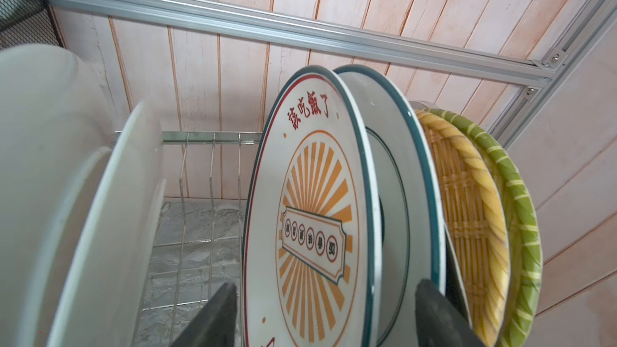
Please determine whether the white sunburst plate at column 313, row 226 exceeds 0.03 m in straight-line distance from the gripper's fingertips.
(A) No (B) Yes
Answer: B
To open up space between the gripper and the woven yellow plate at column 471, row 197, which way should the gripper move sideways?
(A) right (B) left
Answer: B
